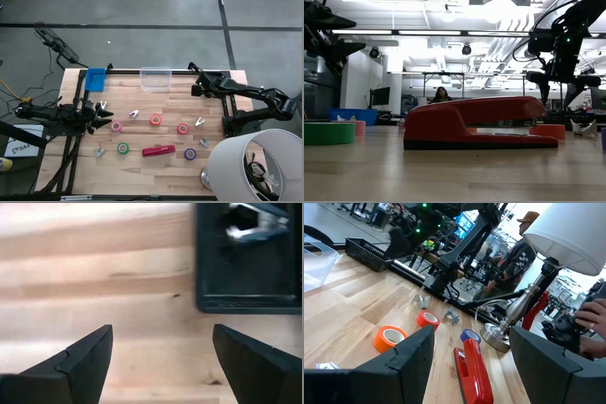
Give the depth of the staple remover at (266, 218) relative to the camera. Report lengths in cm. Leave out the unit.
17.5
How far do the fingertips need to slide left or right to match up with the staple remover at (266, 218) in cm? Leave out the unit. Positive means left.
-10.1
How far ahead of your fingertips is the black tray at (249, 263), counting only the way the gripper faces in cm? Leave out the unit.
8.5
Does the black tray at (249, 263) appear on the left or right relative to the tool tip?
right
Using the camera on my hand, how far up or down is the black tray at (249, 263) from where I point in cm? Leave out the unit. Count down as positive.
-2.5
